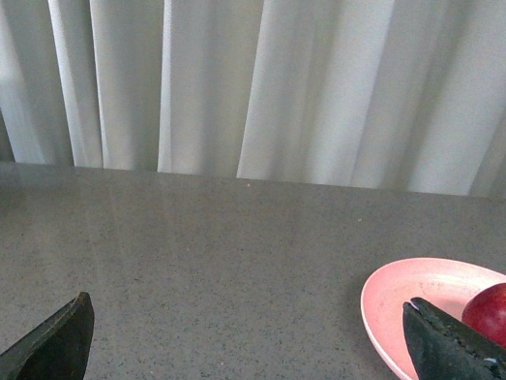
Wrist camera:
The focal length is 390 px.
Vertically, in the gripper's view, how far is the apple from the jaws' center line?
A. 6.8 in down
B. 6.8 in up
A.
Relative to my fingertips, how far to the side is the apple?
A. 9.9 in to the left
B. 9.9 in to the right
B.
Robot self-check: advance 5 in in gripper direction; still short of the apple?
A. No
B. Yes
B.
